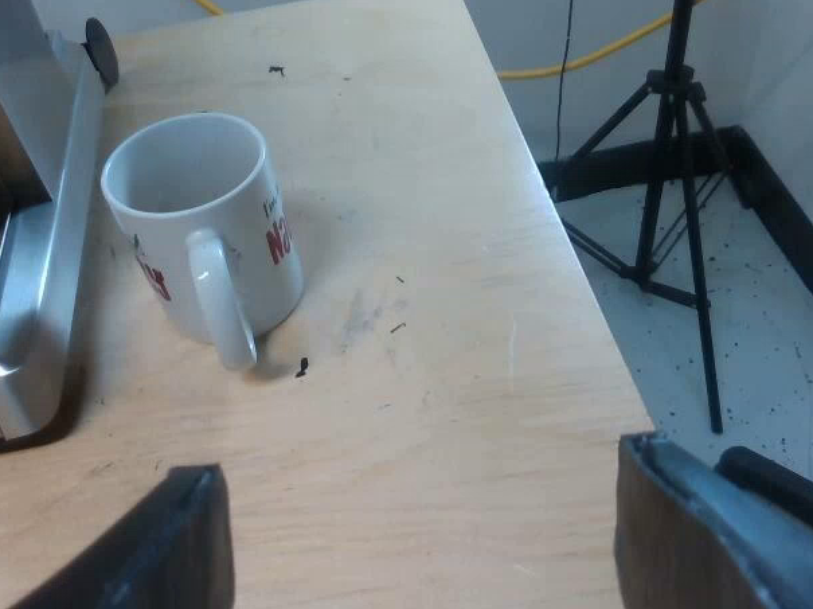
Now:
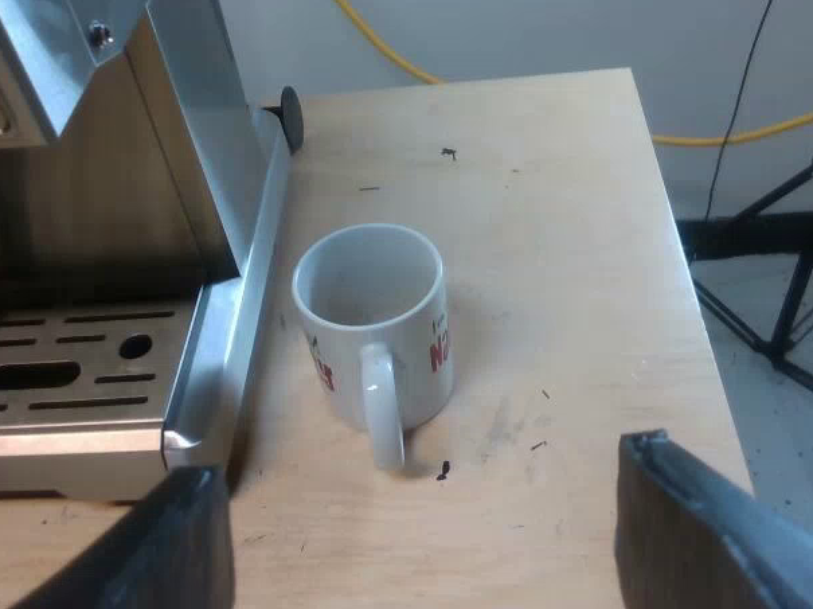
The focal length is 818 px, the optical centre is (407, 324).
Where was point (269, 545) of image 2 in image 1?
[118, 471]
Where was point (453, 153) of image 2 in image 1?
[281, 70]
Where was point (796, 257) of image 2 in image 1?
[645, 186]
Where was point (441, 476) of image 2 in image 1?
[300, 373]
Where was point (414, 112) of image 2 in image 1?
[236, 37]
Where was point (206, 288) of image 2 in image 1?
[14, 215]
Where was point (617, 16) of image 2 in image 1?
out of view
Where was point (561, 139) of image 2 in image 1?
[389, 44]
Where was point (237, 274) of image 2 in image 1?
[48, 199]
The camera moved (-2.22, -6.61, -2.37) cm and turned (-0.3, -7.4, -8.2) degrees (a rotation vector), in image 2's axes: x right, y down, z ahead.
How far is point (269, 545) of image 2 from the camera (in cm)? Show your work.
Same point in image 1: (118, 471)
Lens distortion: small
Corrected for the turn = (118, 471) rotated by (0.3, 7.4, 8.2) degrees = (215, 427)
Shift in y = 427 − 545 = -118 px
Pixels from centre = 427 − 324 = 103 px
Depth = (focal length × move down − pixels from centre × move ahead) / shift = (818 × (-6.61) − 103 × (-2.37)) / (-118) = (-5406.98 − (-244.11)) / (-118) = -5162.87 / (-118) = 43.8 cm
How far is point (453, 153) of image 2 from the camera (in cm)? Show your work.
Same point in image 1: (281, 70)
Lens distortion: small
Corrected for the turn = (281, 70) rotated by (0.3, 7.4, 8.2) degrees = (425, 60)
Shift in y = 60 − 153 = -93 px
Pixels from centre = 60 − 324 = -264 px
Depth = (focal length × move down − pixels from centre × move ahead) / shift = (818 × (-6.61) − (-264) × (-2.37)) / (-93) = (-5406.98 − 625.68) / (-93) = -6032.66 / (-93) = 64.9 cm
